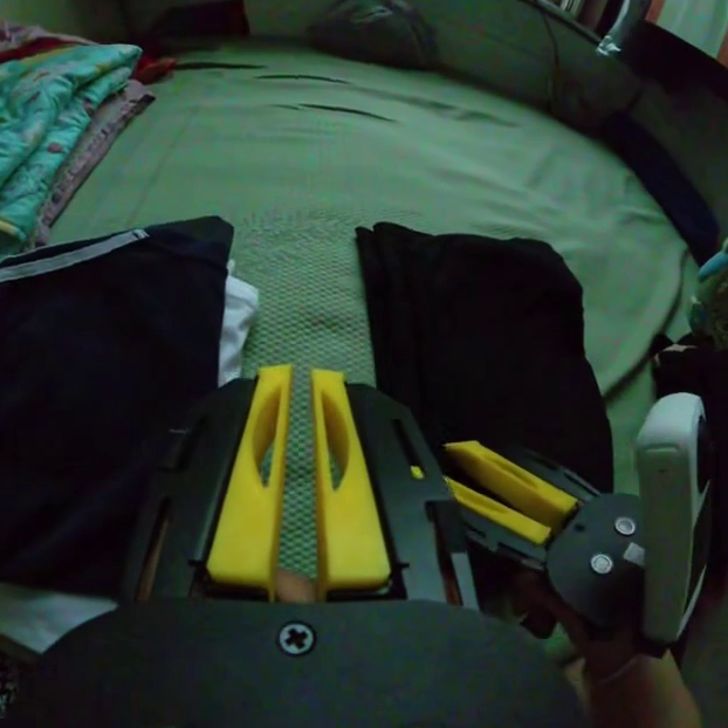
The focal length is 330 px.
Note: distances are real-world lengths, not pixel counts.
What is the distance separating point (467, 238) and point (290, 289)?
0.205 meters

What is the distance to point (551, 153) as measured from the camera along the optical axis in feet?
2.263

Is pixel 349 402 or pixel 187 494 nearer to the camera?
pixel 187 494

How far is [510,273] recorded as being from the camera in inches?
13.88

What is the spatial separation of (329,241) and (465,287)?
15.1 cm

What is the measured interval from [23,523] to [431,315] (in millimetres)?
372

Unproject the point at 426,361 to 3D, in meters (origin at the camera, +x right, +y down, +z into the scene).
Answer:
(0.057, -0.003, 0.300)

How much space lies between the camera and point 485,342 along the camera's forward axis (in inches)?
12.90

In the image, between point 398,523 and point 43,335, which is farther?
point 43,335

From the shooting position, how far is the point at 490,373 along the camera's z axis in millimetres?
314

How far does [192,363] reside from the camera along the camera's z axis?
199mm

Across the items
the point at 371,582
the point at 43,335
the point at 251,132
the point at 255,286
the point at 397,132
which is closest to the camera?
the point at 371,582

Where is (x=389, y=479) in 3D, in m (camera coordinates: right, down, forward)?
(0.007, 0.029, 0.082)

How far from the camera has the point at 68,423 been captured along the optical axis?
0.153 meters

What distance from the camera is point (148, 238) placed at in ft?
0.659

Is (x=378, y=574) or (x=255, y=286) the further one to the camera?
(x=255, y=286)

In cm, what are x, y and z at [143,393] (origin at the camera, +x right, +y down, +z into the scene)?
(-14.2, 1.7, 18.0)

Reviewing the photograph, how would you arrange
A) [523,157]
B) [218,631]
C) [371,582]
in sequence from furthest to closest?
[523,157] → [371,582] → [218,631]

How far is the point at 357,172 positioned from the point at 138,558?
0.477m

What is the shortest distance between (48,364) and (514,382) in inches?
15.58

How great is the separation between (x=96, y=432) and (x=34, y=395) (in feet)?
0.176

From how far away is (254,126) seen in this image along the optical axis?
1.451ft

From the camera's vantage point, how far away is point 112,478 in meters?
0.160
